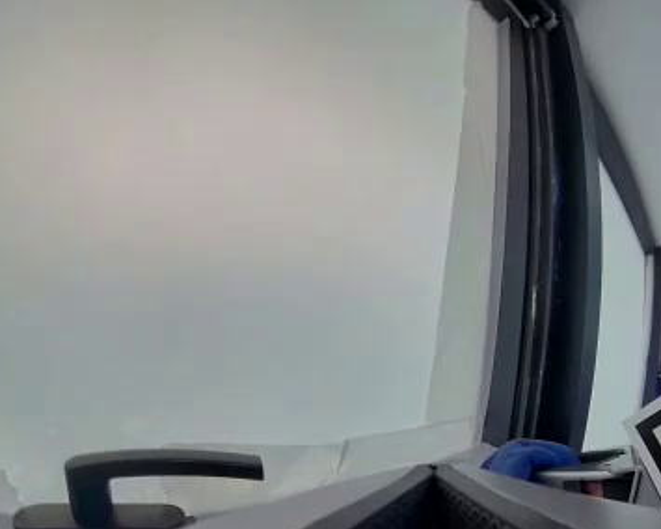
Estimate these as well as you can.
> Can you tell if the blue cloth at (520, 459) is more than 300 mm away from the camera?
no
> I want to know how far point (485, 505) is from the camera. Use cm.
About 5.1 cm from the camera.
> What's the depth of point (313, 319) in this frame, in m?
I'd estimate 0.231 m.
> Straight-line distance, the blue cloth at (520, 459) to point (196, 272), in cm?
roughly 28.8 cm
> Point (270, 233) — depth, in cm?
The depth is 22.8 cm.
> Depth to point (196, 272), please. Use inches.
Somewhere near 8.0 in.
